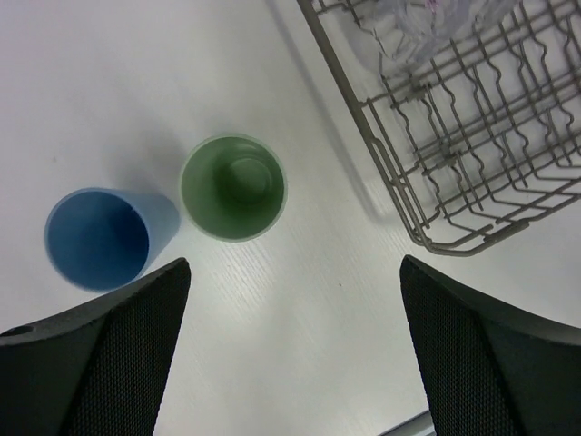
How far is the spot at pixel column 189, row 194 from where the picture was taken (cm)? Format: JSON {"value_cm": 29.5}
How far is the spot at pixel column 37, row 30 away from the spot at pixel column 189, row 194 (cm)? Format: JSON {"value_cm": 27.3}
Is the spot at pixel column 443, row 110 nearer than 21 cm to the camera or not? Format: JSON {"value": false}
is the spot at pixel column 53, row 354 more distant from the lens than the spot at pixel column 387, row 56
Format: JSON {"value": false}
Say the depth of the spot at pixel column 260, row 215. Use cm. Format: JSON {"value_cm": 34.3}
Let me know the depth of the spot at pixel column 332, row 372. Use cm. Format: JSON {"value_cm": 44.6}
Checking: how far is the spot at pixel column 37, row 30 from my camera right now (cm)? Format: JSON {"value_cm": 37.6}
